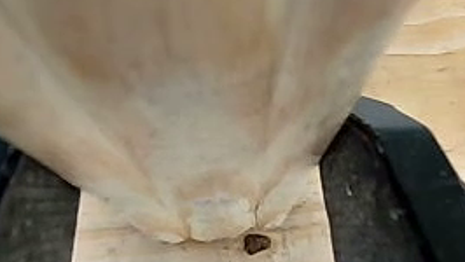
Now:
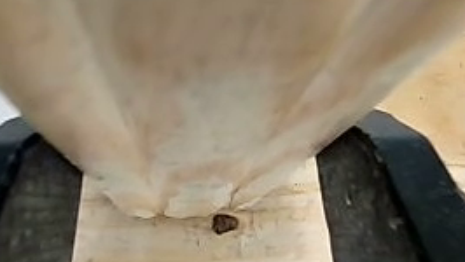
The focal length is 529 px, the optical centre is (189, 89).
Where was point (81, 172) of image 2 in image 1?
on the gripper
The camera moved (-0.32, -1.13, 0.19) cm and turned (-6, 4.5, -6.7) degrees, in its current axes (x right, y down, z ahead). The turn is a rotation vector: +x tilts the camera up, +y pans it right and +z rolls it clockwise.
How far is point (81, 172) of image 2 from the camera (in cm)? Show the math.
In image 1: it moves with the camera, so can't triangulate
Depth ≈ 9.1 cm
